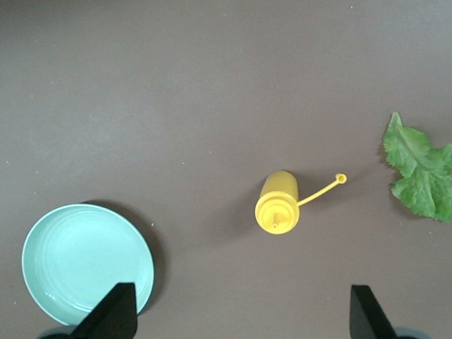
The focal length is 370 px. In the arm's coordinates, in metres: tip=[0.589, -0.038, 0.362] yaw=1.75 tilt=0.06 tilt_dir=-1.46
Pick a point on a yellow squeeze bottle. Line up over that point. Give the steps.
Yellow squeeze bottle: pixel (278, 206)
Where the gripper would land: (271, 189)
Error right in the picture ≈ 0.008 m
Error up in the picture ≈ -0.012 m
Picture right, in the arm's axes = (cos(yaw), sin(yaw)) = (cos(1.75), sin(1.75)) = (-0.178, 0.984)
Picture up, in the arm's axes = (-sin(yaw), cos(yaw)) = (-0.984, -0.178)
Move = error right × picture right + error up × picture up = 0.008 × (-0.178, 0.984) + (-0.012) × (-0.984, -0.178) = (0.010, 0.010) m
New position = tip + move = (0.589, -0.038) + (0.010, 0.010) = (0.599, -0.028) m
Distance to move = √(0.010² + 0.010²) = 0.014 m
Lined up before the move (within 0.02 m)? 0.014 < 0.02, so yes
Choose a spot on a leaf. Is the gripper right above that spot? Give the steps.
Leaf: pixel (439, 185)
Where the gripper would land: (271, 189)
Error right in the picture ≈ 0.229 m
Error up in the picture ≈ -0.016 m
Picture right, in the arm's axes = (cos(yaw), sin(yaw)) = (cos(1.75), sin(1.75)) = (-0.178, 0.984)
Picture up, in the arm's axes = (-sin(yaw), cos(yaw)) = (-0.984, -0.178)
Move = error right × picture right + error up × picture up = 0.229 × (-0.178, 0.984) + (-0.016) × (-0.984, -0.178) = (-0.025, 0.228) m
New position = tip + move = (0.589, -0.038) + (-0.025, 0.228) = (0.564, 0.190) m
Distance to move = √((-0.025)² + 0.228²) = 0.229 m
Lined up (within 0.02 m)? 0.229 ≥ 0.02, so no
